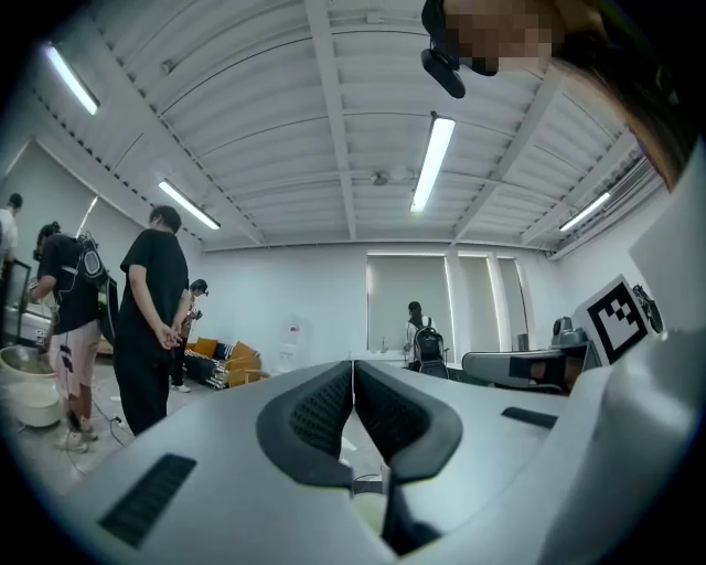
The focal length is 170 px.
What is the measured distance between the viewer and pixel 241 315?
3.18 meters

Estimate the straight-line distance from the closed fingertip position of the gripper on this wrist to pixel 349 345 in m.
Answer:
3.04

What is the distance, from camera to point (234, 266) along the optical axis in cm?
351.9

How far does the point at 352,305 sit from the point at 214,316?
3.26 meters

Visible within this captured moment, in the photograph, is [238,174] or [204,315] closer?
[238,174]

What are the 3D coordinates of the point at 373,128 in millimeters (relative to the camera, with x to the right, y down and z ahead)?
(209, -1637, 1418)

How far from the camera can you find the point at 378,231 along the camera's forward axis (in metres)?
3.29

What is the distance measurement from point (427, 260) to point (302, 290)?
2689mm

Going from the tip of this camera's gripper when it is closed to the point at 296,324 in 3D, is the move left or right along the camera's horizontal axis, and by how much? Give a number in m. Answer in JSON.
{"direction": "left", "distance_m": 1.039}

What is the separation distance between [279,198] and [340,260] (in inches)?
64.94

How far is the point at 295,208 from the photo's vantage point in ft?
8.79

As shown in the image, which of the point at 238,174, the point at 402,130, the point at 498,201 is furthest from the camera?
the point at 498,201

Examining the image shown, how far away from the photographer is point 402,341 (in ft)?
9.71

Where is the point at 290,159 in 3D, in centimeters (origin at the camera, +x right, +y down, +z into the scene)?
(-80.5, -154.3, 177.3)

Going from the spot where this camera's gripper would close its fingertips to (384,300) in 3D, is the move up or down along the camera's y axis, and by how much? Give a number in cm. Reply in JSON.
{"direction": "down", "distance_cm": 34.2}

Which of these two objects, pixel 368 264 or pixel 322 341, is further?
pixel 368 264

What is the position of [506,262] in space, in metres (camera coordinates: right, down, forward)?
(3.803, -0.459, 3.277)

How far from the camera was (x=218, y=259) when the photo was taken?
3605mm

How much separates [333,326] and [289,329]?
80.3cm

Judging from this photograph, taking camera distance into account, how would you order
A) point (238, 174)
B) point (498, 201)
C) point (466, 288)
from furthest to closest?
1. point (466, 288)
2. point (498, 201)
3. point (238, 174)

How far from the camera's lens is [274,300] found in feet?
10.60

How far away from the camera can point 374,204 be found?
8.590ft

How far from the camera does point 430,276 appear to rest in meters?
3.31

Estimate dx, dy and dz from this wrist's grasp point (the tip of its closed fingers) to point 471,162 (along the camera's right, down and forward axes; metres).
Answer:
(1.544, -1.611, 1.545)

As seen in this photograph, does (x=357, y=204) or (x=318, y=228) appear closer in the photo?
(x=357, y=204)

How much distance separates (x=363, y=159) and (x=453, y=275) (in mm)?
2805

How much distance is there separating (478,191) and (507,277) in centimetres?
245.3
